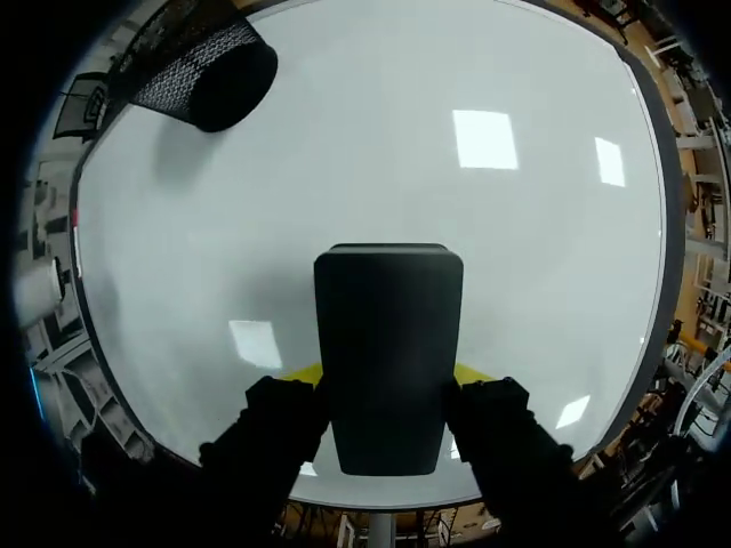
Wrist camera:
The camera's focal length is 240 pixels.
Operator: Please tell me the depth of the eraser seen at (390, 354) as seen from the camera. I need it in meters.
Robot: 0.075 m
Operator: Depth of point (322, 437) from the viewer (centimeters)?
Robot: 17.8 cm
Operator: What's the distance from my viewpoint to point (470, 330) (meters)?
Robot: 0.147 m
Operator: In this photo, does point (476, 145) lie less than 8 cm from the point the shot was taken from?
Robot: no
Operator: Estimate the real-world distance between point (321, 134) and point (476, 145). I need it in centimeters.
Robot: 9.3 cm
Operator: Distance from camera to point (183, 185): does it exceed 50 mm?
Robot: yes
